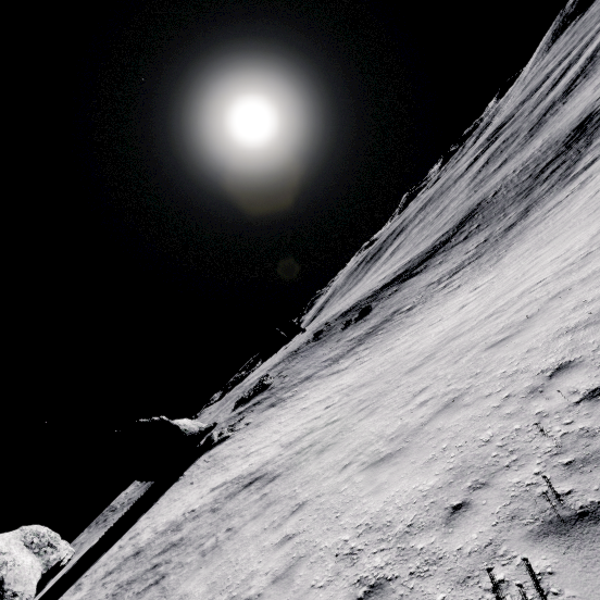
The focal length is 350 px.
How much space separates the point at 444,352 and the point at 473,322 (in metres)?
2.11

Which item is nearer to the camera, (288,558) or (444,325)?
(288,558)

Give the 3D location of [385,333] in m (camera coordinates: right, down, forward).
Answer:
(7.02, 2.77, 28.52)

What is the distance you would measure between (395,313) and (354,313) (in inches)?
496

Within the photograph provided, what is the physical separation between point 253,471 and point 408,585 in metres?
12.2

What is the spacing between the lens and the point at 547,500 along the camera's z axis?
11.5 ft

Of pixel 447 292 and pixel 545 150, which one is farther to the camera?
pixel 545 150

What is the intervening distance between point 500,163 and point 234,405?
54.9m

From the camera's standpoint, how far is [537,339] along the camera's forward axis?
6912mm

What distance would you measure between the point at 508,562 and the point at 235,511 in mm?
9856

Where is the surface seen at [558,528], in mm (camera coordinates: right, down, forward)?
(2384, 2117, 3162)

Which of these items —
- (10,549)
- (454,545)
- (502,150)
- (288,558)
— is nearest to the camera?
(454,545)

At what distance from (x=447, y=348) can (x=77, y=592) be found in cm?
1978

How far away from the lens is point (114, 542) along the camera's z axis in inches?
792

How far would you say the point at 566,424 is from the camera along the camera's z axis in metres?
4.26

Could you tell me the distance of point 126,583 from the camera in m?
12.1

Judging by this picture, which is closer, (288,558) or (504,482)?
(504,482)

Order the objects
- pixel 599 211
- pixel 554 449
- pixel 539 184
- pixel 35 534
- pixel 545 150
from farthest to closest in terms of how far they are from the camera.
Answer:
pixel 545 150 → pixel 539 184 → pixel 35 534 → pixel 599 211 → pixel 554 449

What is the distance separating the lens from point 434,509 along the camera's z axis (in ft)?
14.5

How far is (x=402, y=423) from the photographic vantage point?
7.92 metres

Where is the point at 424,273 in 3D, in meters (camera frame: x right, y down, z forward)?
(14.12, -2.95, 39.57)

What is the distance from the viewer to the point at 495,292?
14919mm

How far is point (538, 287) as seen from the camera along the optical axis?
10.4 meters
